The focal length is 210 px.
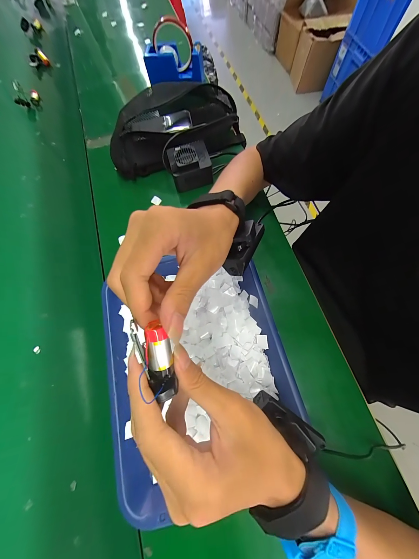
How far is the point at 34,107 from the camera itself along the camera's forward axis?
22.20 inches

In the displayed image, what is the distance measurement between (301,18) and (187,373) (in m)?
2.56

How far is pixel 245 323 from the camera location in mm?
324

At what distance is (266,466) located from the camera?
5.28 inches

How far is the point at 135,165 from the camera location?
1.424 ft

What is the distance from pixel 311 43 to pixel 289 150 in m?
1.96

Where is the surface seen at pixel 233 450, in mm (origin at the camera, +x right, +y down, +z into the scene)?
(15, 106, 128)

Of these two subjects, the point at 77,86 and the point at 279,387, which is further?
the point at 77,86

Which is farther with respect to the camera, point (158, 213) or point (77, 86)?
point (77, 86)

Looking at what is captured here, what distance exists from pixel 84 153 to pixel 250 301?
51.1cm

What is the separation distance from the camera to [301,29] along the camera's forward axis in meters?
1.51

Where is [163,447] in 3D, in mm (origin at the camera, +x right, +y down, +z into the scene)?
(-24, 87, 107)

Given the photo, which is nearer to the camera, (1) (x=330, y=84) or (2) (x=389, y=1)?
(2) (x=389, y=1)

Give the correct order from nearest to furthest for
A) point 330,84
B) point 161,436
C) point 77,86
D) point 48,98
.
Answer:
1. point 161,436
2. point 77,86
3. point 48,98
4. point 330,84

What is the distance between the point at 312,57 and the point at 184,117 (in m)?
1.79

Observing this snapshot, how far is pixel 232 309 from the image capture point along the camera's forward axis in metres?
0.33

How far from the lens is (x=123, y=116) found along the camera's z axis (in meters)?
0.40

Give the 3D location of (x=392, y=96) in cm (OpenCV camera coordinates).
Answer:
(16.0, -16.0, 18.0)

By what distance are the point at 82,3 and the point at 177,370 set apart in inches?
51.38

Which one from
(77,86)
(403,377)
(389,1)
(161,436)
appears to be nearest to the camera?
(161,436)

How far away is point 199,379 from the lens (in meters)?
0.14

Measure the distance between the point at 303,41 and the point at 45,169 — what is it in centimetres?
200.9

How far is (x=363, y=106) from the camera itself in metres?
0.19
